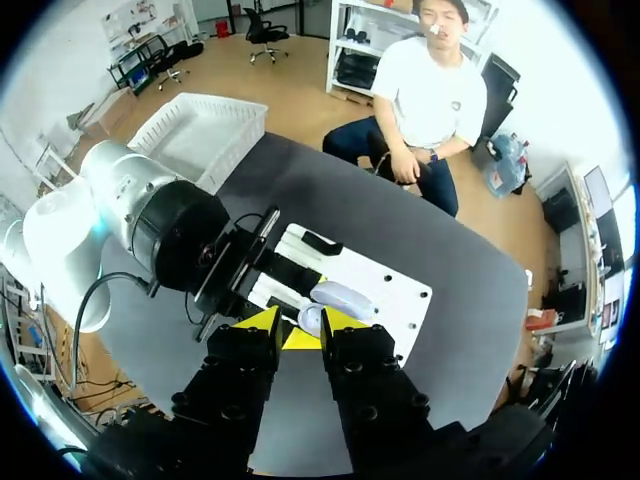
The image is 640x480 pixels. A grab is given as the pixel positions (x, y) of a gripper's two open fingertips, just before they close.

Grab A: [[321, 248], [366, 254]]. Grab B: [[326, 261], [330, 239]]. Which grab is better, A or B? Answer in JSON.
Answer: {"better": "B", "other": "finger_hits_object"}

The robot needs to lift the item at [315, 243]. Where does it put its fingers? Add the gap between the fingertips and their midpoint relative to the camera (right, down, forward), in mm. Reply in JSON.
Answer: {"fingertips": [[316, 258], [325, 237]], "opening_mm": 41, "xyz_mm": [21, 24, 359]}

